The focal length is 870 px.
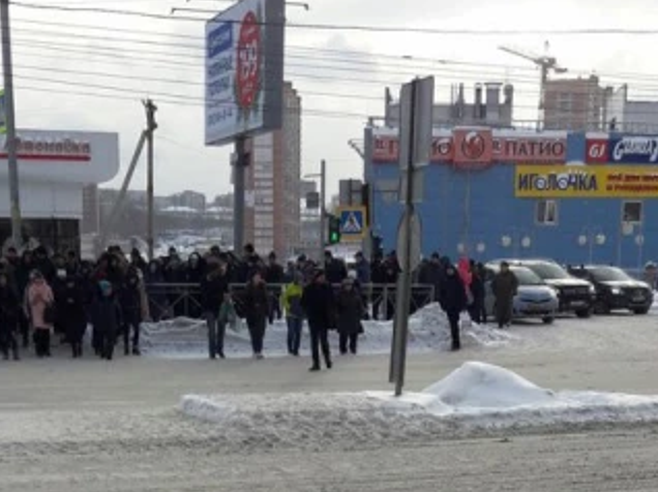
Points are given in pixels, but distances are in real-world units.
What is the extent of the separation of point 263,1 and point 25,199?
42.4 feet

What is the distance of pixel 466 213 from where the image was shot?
4077cm

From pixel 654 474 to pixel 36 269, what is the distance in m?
11.1

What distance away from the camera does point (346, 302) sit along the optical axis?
52.8ft

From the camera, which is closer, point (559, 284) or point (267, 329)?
point (267, 329)

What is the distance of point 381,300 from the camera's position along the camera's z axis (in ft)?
64.9

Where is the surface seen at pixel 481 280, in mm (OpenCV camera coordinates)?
(3590, 838, 20958)

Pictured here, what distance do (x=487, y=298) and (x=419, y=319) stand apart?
4410 mm

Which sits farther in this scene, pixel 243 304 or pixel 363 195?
pixel 363 195

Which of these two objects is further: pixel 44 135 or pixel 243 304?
pixel 44 135

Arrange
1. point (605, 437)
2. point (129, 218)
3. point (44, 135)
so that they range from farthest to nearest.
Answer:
point (129, 218) > point (44, 135) > point (605, 437)

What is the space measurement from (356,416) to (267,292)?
27.8 ft

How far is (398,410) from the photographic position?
29.8ft

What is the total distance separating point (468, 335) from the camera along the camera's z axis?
18.3 meters

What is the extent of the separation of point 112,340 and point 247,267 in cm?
363

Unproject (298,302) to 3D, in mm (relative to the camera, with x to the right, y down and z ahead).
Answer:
(-567, 1074, 16235)

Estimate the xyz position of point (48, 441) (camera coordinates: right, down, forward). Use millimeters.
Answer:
(-2658, 1851, 7965)

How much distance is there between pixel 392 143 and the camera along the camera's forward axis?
39498mm

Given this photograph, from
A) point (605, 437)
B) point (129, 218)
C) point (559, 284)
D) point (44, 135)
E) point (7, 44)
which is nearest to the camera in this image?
point (605, 437)

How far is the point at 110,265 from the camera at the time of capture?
15.2m

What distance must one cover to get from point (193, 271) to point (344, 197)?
4759mm

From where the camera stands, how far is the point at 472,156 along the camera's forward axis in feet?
133

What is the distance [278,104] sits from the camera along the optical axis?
22344 mm
